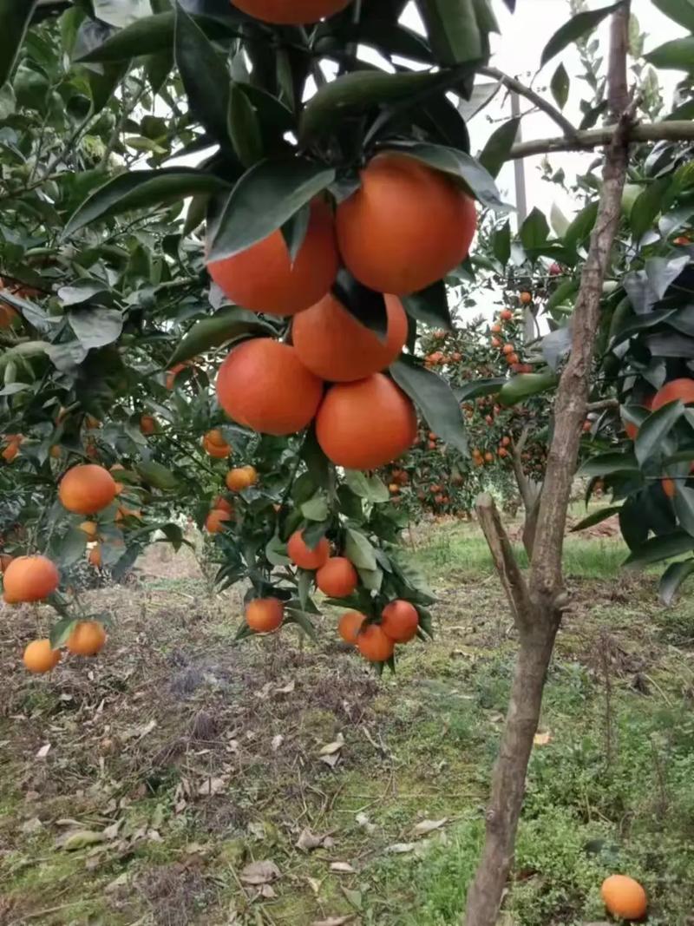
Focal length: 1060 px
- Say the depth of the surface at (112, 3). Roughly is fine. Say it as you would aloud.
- thirty-three inches
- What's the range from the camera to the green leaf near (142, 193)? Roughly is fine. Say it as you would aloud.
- twenty-six inches
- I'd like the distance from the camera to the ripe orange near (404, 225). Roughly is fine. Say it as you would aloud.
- twenty-four inches
